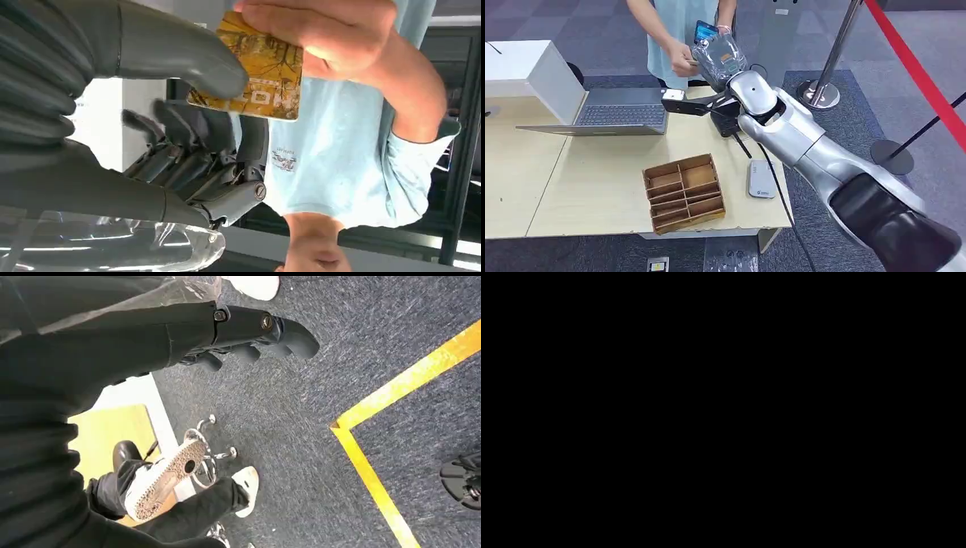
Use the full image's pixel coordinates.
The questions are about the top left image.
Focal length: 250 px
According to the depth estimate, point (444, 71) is 3.39 m from the camera.
